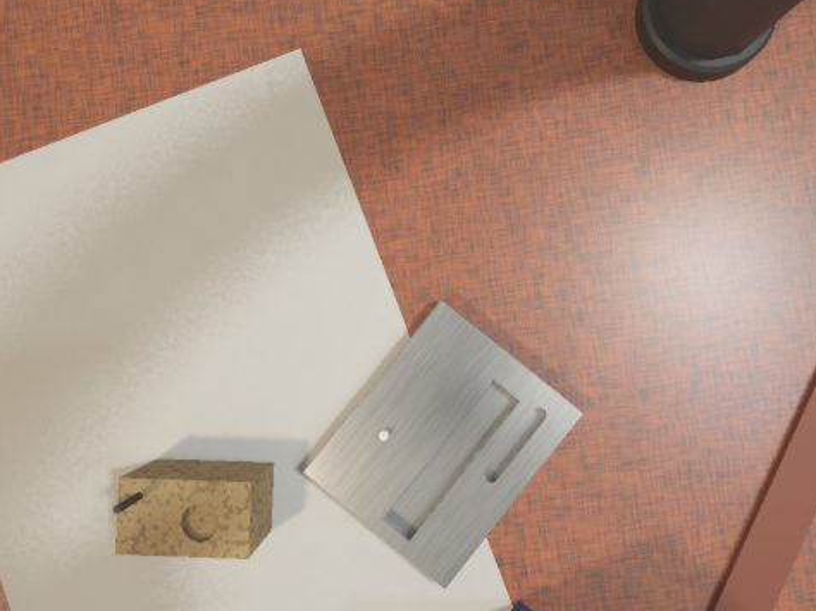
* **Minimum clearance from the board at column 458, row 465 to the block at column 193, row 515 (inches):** 0.9
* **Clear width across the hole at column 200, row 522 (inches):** 0.9
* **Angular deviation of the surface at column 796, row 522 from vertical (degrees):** 90
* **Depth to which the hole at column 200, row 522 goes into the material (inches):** 0.2
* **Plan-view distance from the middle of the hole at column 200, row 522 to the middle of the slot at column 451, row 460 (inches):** 6.0
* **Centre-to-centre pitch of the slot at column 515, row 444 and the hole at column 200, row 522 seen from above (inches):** 7.7
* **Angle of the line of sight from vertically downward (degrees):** 4
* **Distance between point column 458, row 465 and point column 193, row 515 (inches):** 6.6
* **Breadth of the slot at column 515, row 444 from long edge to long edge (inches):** 0.4
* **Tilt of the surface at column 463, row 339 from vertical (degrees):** 90
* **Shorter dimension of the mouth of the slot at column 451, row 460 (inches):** 0.9
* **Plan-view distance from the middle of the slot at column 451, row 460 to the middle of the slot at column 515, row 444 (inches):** 1.7
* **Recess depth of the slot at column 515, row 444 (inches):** 0.4
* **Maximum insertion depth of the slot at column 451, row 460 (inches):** 0.4
